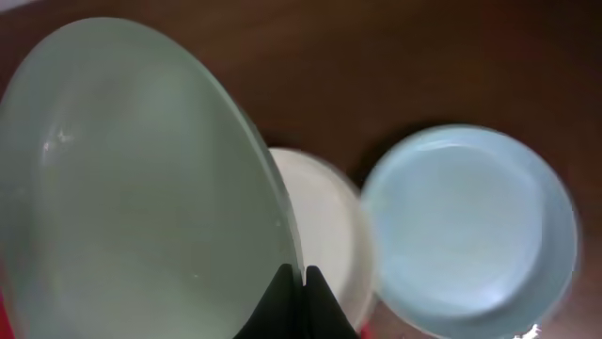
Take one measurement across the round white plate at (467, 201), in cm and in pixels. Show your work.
Real span ≈ 16.7 cm
Edge pixels: (382, 250), (574, 212)
Span in the image = √((574 - 382)² + (250 - 212)²) = 196 px
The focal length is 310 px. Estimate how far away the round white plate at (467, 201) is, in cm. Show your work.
Depth = focal length · real span / span in the image = 310 · 16.7 / 196 = 26.4 cm
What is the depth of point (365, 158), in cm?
30.2
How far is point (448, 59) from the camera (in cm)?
31.0
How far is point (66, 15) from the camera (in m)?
0.352
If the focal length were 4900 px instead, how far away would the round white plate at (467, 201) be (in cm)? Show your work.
Depth = focal length · real span / span in the image = 4900 · 16.7 / 196 = 417.5 cm
